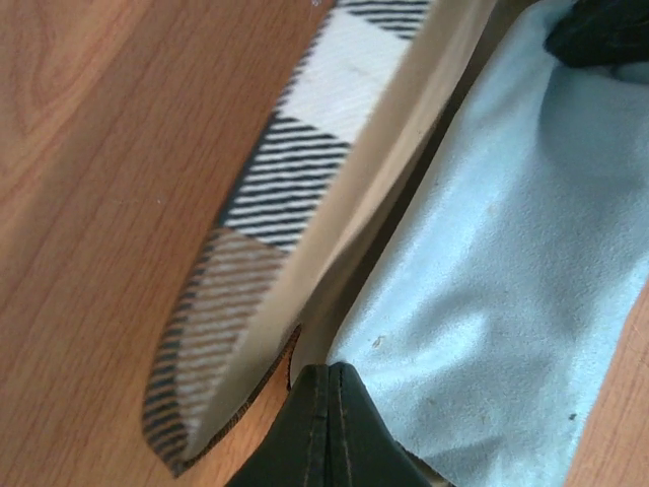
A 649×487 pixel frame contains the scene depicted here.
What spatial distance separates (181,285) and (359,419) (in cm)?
7.2

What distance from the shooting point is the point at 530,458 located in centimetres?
12.2

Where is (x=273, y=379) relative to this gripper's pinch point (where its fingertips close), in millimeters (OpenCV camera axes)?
(-16, 6, 24)

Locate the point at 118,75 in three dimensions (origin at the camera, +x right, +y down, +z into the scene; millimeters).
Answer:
(-60, -50, 116)

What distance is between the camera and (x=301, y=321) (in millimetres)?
113

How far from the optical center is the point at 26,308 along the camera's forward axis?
11.2 centimetres

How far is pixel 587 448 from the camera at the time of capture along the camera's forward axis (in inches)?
5.17

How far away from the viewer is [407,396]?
0.374 ft

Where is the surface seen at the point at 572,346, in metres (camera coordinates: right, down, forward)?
(0.075, 0.031, 0.118)

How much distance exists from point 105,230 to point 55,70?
0.049 meters

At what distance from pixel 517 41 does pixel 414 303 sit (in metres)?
0.081

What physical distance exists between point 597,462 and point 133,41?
0.200m

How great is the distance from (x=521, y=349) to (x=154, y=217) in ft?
0.379

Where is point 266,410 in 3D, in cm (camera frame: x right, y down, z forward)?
(-1.7, 5.0, 11.9)

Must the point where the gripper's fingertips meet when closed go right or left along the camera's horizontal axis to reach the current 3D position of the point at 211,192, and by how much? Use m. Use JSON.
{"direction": "left", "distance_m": 0.034}

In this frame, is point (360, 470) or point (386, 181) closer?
point (360, 470)

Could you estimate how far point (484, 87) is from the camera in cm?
11.2

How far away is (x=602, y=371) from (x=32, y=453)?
0.174 m

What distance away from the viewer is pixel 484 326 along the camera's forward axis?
0.380 ft

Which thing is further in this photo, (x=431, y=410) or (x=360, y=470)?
(x=431, y=410)

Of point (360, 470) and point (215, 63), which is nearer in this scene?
point (360, 470)

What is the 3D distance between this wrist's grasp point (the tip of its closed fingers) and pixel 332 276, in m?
0.031

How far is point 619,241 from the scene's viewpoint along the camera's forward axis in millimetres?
114

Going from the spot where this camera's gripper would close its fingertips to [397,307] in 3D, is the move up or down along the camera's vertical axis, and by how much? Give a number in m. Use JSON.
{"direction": "up", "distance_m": 0.018}

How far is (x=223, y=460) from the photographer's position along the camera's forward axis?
118 millimetres
